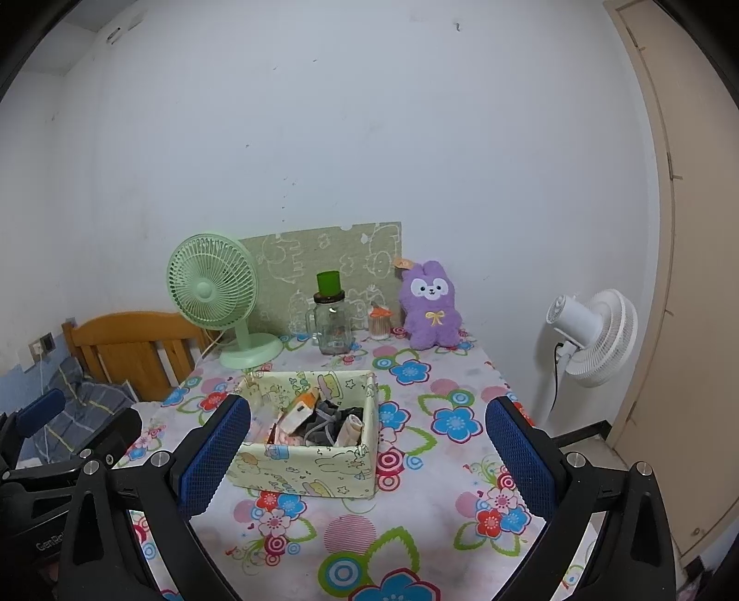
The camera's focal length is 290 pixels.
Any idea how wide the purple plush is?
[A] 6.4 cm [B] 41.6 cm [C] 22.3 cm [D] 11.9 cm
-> D
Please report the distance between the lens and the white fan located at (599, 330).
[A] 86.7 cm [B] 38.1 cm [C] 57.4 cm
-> C
